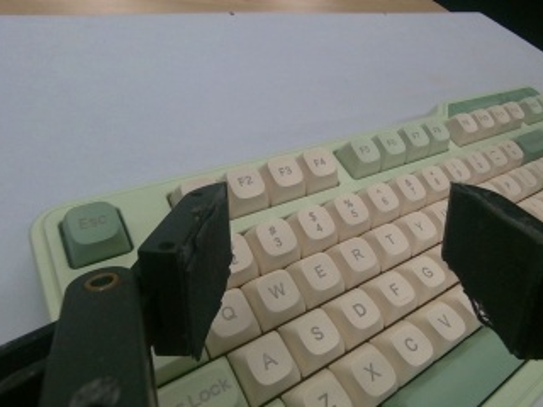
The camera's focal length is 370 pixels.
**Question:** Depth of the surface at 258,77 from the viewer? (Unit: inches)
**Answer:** Roughly 11.0 inches.

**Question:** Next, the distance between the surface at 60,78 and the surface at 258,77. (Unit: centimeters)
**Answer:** My estimate is 12.9 centimeters.

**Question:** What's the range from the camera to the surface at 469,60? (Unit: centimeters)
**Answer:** 38.5 centimeters from the camera.

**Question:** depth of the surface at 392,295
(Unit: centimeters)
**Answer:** The surface at 392,295 sits about 13.5 centimeters away.

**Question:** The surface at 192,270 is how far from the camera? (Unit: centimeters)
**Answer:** It's roughly 7.2 centimeters from the lens.

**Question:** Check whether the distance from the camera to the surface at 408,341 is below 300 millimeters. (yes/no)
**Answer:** yes

